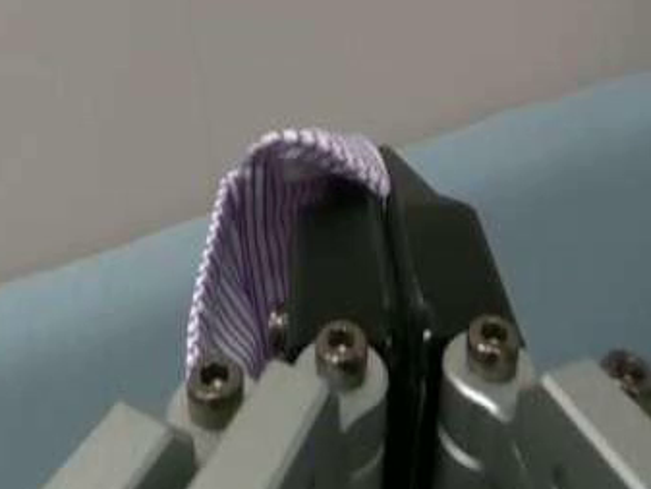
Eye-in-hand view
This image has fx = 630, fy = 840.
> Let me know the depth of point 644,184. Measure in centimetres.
69.6
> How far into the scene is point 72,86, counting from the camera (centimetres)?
58.4
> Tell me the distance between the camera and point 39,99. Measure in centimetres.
57.6
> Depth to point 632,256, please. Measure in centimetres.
70.8
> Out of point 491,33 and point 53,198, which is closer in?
point 53,198
